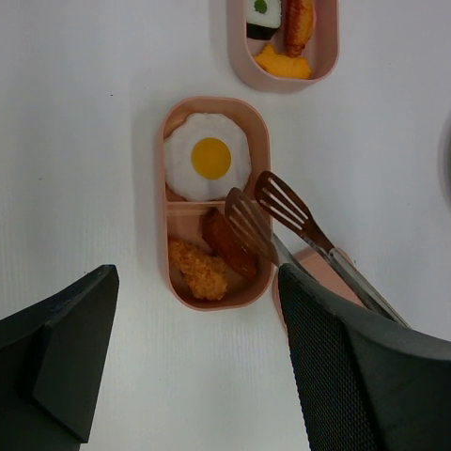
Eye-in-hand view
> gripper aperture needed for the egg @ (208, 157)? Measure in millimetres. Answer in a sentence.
Measured across, the egg @ (208, 157) comes to 84 millimetres.
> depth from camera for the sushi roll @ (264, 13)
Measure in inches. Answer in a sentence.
The range from the camera to the sushi roll @ (264, 13) is 13.8 inches.
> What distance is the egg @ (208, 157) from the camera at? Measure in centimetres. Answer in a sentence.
The camera is separated from the egg @ (208, 157) by 35.0 centimetres.
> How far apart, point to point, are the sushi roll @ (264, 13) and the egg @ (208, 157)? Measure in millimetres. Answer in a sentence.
The estimated distance from the egg @ (208, 157) to the sushi roll @ (264, 13) is 149 millimetres.
